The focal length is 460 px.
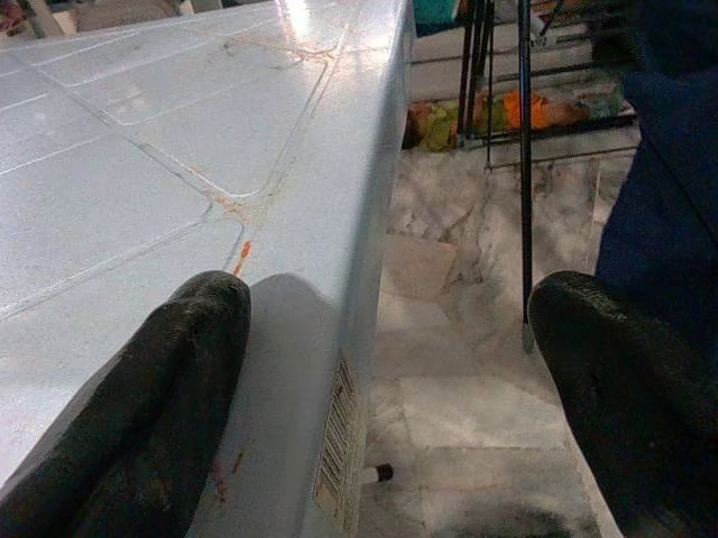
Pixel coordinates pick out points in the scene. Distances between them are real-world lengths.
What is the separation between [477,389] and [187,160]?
775 millimetres

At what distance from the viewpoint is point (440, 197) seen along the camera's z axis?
1.27m

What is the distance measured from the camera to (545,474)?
0.73 m

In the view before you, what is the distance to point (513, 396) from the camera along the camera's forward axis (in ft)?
2.72

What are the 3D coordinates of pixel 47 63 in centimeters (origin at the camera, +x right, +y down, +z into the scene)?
(-25.8, -16.7, 36.9)

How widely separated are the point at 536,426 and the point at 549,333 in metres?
0.78

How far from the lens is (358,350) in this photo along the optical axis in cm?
11.3

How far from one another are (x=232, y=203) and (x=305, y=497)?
10.0cm

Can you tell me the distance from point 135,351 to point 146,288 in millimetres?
63

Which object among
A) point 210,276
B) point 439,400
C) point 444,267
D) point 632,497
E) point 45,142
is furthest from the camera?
point 444,267

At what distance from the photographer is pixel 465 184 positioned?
129.2 centimetres

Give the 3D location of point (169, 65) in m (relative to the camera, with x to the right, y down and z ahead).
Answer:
(-0.125, -0.131, 0.293)

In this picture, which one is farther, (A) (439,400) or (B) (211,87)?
(A) (439,400)

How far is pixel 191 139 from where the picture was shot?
0.20 m

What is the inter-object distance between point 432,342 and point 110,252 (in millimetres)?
844

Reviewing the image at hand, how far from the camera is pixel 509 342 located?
0.91 metres

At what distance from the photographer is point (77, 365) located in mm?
103

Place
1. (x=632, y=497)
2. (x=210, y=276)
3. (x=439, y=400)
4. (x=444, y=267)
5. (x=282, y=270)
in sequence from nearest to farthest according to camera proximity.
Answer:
(x=632, y=497) → (x=210, y=276) → (x=282, y=270) → (x=439, y=400) → (x=444, y=267)

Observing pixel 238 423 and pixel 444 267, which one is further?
pixel 444 267

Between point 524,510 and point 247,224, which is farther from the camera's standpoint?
point 524,510

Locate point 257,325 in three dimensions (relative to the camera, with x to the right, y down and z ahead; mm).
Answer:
(-24, 13, 104)

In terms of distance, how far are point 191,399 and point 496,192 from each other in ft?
4.14

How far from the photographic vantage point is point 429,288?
1040 mm
